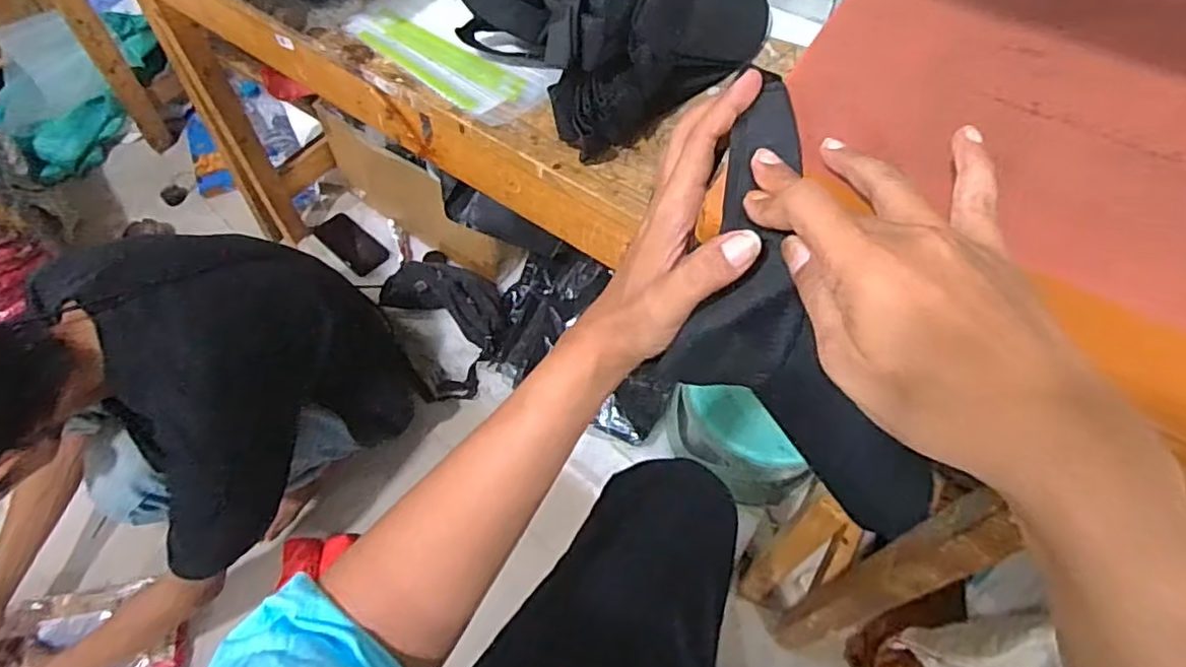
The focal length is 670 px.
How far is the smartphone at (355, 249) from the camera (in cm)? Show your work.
Opposite edges: (325, 220), (378, 268)
Physical size parallel to the image plane ≈ 15.1 cm
Size in the image = √((378 − 325)² + (268 − 220)²) = 72 px
Depth = focal length × physical size ÷ size in the image = 670 × 15.1 ÷ 72 = 140.5 cm
